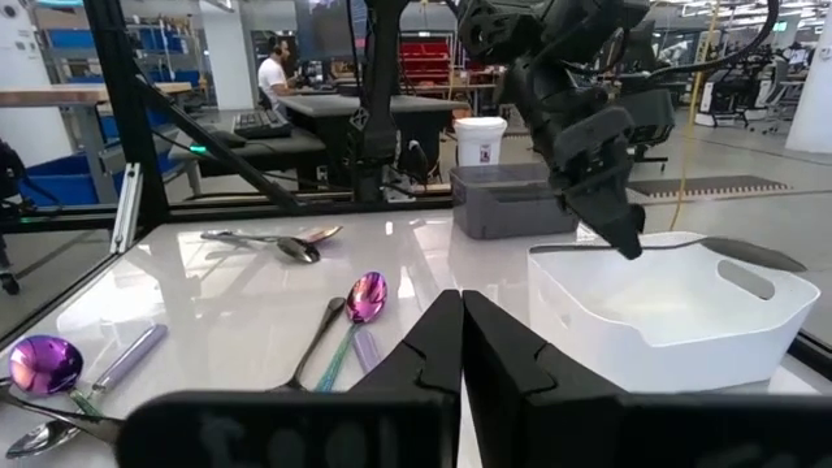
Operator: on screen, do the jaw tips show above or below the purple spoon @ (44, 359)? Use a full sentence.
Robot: The jaw tips appear above the purple spoon @ (44, 359) in the 2D image.
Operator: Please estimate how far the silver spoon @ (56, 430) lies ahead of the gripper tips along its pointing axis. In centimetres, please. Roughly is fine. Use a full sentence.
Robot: Measured along the approach axis, the fingertips are short of the silver spoon @ (56, 430) by 13 centimetres.
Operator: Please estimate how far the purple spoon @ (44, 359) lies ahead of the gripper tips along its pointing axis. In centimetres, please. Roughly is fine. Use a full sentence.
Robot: Measured along the approach axis, the fingertips are short of the purple spoon @ (44, 359) by 19 centimetres.
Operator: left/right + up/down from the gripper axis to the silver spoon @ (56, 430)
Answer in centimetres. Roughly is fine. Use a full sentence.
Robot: The sideways and vertical offset from the gripper's axis to the silver spoon @ (56, 430) is 27 centimetres left and 18 centimetres down.
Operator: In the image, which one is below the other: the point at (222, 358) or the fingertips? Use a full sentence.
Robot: The point at (222, 358) appears below the fingertips in the image.
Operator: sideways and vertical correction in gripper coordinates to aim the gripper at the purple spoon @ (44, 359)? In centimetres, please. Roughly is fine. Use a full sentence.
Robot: Aligning the claw with the purple spoon @ (44, 359) in gripper coordinates takes 32 centimetres left and 16 centimetres down.
